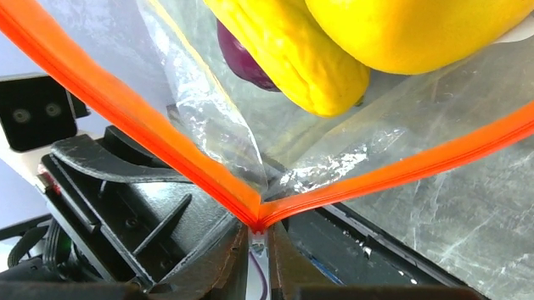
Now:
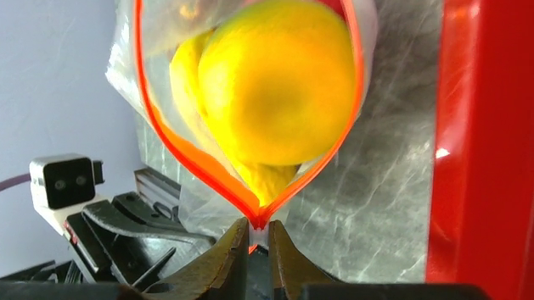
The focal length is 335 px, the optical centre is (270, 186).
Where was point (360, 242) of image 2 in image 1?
[454, 209]
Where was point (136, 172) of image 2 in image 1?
[168, 107]
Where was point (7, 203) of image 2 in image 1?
hidden
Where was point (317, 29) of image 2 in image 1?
out of view
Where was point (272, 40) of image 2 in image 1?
out of view
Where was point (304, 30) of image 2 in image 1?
out of view
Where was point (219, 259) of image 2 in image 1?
on the gripper
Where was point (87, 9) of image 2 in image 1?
out of view
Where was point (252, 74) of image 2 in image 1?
out of view
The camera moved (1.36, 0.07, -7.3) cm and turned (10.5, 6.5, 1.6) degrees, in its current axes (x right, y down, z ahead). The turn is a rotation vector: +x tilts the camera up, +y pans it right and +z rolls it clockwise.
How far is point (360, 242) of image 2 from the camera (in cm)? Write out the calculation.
In image 1: (454, 209)
Lens distortion: small
With the camera's turn undone = (454, 209) rotated by (-10.5, -6.5, -1.6) degrees = (413, 265)
Disparity in x = 413 - 360 = 53 px
Pixels from centre = 413 - 270 = 143 px
Depth = (focal length * move right - pixels from centre * move ahead) / disparity = (335 * 1.36 - 143 * (-7.3)) / 53 = (455.6 - (-1043.9)) / 53 = 1499.5 / 53 = 28.3 cm
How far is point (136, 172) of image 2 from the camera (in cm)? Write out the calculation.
In image 1: (168, 107)
Lens distortion: small
With the camera's turn undone = (168, 107) rotated by (-10.5, -6.5, -1.6) degrees = (127, 171)
Disparity in x = 127 - 136 = -9 px, too small to triangulate
Depth by eye ~ 70.3 cm
